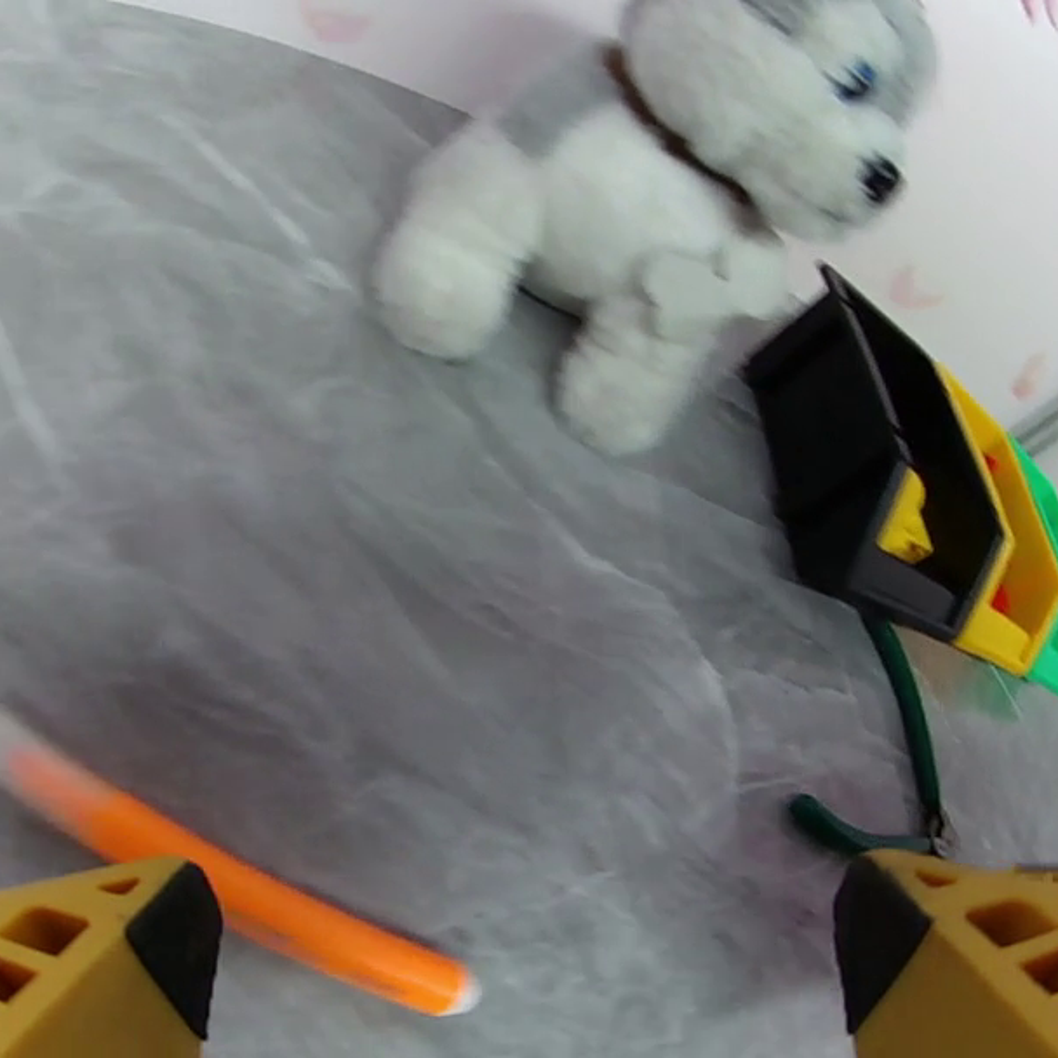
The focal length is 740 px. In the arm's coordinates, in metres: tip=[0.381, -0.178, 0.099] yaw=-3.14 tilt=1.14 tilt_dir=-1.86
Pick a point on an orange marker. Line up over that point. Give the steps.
Orange marker: pixel (341, 945)
Going straight down, the gripper lands at: (349, 918)
Gap right in the picture ~ -0.001 m
Gap up in the picture ~ -0.006 m
Picture right, in the arm's axes = (cos(yaw), sin(yaw)) = (cos(-3.14), sin(-3.14)) = (-1.000, -0.002)
Picture up, in the arm's axes = (-sin(yaw), cos(yaw)) = (0.002, -1.000)
Move = gap right * picture right + gap up * picture up = -0.001 * (-1.000, -0.002) + (-0.006) * (0.002, -1.000) = (0.001, 0.006) m
Target = tip + move = (0.381, -0.178) + (0.001, 0.006) = (0.382, -0.172) m
Distance to move = sqrt(0.001**2 + 0.006**2) = 0.006 m
Lined up before moving (within 0.02 m)? 0.006 < 0.02, so yes
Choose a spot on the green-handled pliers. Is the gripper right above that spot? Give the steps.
Green-handled pliers: pixel (810, 813)
Going straight down, the gripper lands at: (349, 918)
Gap right in the picture ~ 0.181 m
Gap up in the picture ~ 0.044 m
Picture right, in the arm's axes = (cos(yaw), sin(yaw)) = (cos(-3.14), sin(-3.14)) = (-1.000, -0.002)
Picture up, in the arm's axes = (-sin(yaw), cos(yaw)) = (0.002, -1.000)
Move = gap right * picture right + gap up * picture up = 0.181 * (-1.000, -0.002) + 0.044 * (0.002, -1.000) = (-0.181, -0.044) m
Target = tip + move = (0.381, -0.178) + (-0.181, -0.044) = (0.200, -0.222) m
Distance to move = sqrt((-0.181)**2 + (-0.044)**2) = 0.186 m
Lined up (within 0.02 m)? 0.186 >= 0.02, so no
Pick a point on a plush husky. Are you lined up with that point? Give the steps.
Plush husky: pixel (641, 188)
Going straight down, the gripper lands at: (349, 918)
Gap right in the picture ~ 0.036 m
Gap up in the picture ~ 0.206 m
Picture right, in the arm's axes = (cos(yaw), sin(yaw)) = (cos(-3.14), sin(-3.14)) = (-1.000, -0.002)
Picture up, in the arm's axes = (-sin(yaw), cos(yaw)) = (0.002, -1.000)
Move = gap right * picture right + gap up * picture up = 0.036 * (-1.000, -0.002) + 0.206 * (0.002, -1.000) = (-0.036, -0.206) m
Target = tip + move = (0.381, -0.178) + (-0.036, -0.206) = (0.345, -0.384) m
Distance to move = sqrt((-0.036)**2 + (-0.206)**2) = 0.209 m
Lined up (within 0.02 m)? 0.209 >= 0.02, so no
